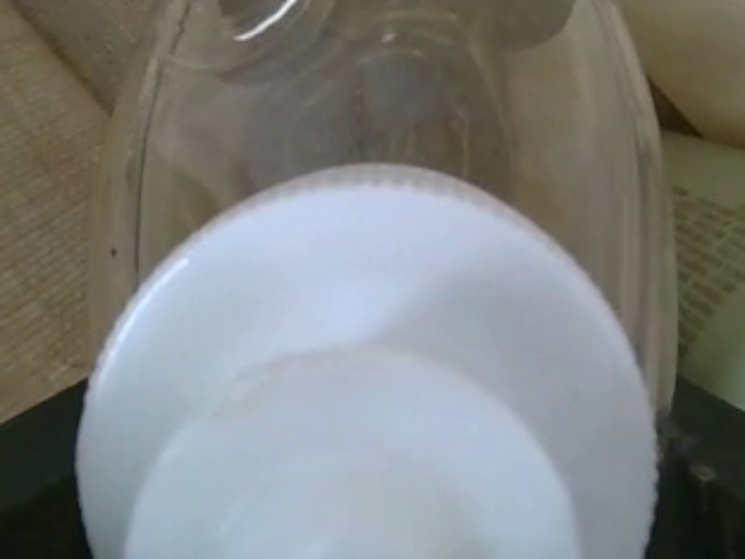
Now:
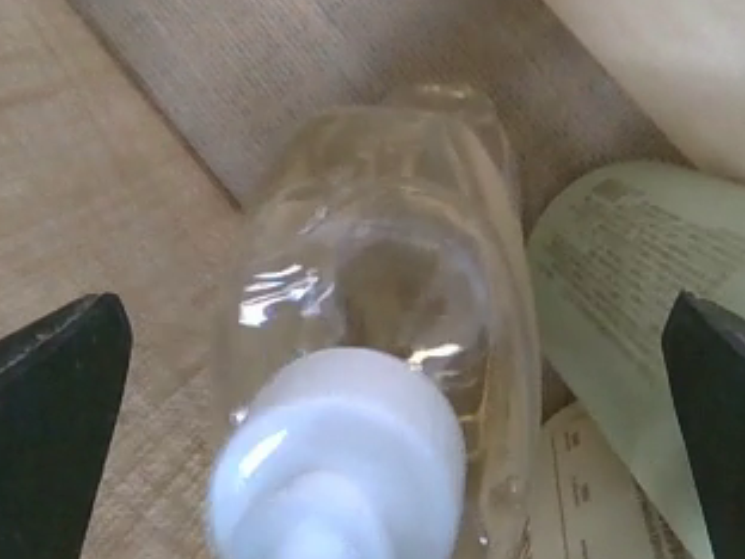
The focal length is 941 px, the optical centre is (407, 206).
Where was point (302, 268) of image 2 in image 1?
moved
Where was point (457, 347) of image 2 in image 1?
moved
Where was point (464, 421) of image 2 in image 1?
moved
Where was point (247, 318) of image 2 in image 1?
moved
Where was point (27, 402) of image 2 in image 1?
on the gripper
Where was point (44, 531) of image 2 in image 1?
on the gripper
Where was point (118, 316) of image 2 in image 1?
on the gripper
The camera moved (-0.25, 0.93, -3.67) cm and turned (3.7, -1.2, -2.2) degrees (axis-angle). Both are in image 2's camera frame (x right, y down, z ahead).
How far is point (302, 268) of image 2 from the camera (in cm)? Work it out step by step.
Same point in image 1: it moved, so can't triangulate
Depth ≈ 14.5 cm
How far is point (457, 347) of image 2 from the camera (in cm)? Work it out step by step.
Same point in image 1: it moved, so can't triangulate
Depth ≈ 14.3 cm
